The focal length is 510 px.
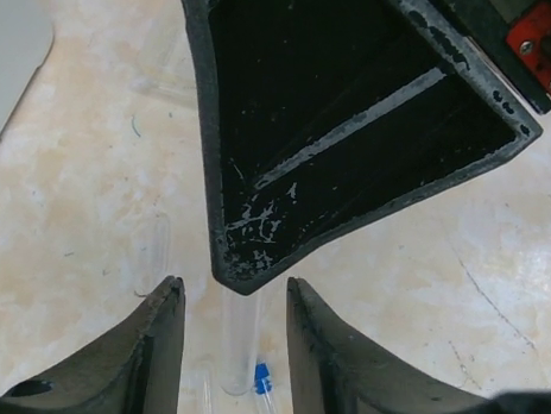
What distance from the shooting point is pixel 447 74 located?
0.093m

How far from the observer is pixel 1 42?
34.1 centimetres

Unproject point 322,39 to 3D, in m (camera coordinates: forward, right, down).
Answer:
(0.093, 0.008, -0.030)

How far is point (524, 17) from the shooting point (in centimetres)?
8.3

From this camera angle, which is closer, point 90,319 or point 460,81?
point 460,81

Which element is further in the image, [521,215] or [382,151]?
[521,215]

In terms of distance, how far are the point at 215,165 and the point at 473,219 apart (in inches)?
10.45

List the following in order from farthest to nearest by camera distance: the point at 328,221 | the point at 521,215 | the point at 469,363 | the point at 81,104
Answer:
1. the point at 81,104
2. the point at 521,215
3. the point at 469,363
4. the point at 328,221

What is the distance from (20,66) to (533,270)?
0.378 metres

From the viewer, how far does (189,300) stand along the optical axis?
33.5 centimetres

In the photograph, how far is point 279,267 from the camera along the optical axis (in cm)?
13.0

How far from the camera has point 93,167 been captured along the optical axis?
0.366m

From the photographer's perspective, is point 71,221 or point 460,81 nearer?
point 460,81

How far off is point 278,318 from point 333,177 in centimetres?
22.8

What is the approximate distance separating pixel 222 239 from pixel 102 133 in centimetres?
28.2

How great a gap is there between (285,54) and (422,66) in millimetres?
25

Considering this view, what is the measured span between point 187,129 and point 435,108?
0.287 metres

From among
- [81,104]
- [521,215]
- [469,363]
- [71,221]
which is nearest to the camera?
[469,363]

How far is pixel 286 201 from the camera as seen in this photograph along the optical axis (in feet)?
0.384

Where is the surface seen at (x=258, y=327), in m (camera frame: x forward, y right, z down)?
(0.327, -0.012, 0.077)

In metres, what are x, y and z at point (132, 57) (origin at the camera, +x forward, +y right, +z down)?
(0.388, -0.110, -0.114)

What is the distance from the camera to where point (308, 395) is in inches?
4.24

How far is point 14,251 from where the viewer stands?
353 millimetres
